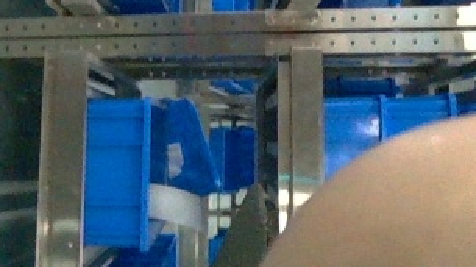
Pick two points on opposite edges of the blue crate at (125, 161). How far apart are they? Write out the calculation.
Actual size ≈ 33.8 cm
Edges: (123, 246), (128, 100)
Apparent size = √((128 - 123)² + (246 - 100)²) = 146 px
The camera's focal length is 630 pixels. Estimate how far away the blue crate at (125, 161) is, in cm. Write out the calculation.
Distance = focal length · actual size / apparent size = 630 · 33.8 / 146 = 145.8 cm
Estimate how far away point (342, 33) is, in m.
1.559
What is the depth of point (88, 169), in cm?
147.2
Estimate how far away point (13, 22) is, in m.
1.660
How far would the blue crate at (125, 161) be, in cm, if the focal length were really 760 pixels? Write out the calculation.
Distance = focal length · actual size / apparent size = 760 · 33.8 / 146 = 175.9 cm
